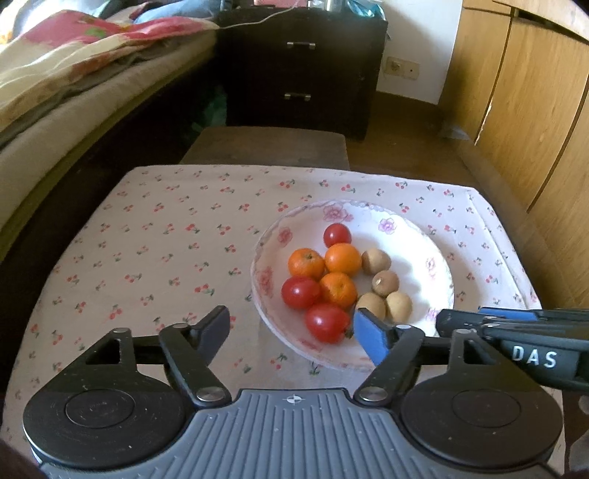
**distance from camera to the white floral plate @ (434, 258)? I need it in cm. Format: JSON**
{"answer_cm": 24.7}

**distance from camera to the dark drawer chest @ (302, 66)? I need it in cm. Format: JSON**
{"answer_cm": 78.8}

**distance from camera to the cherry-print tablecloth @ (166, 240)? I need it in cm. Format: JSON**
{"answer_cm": 28.4}

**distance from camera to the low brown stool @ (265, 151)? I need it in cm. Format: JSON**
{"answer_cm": 43.1}

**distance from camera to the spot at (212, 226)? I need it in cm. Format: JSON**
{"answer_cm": 30.4}

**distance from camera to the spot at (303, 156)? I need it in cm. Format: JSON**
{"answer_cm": 42.6}

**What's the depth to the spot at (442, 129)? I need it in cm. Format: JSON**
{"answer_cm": 114.5}

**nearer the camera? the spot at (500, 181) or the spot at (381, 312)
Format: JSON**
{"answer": "spot at (381, 312)"}

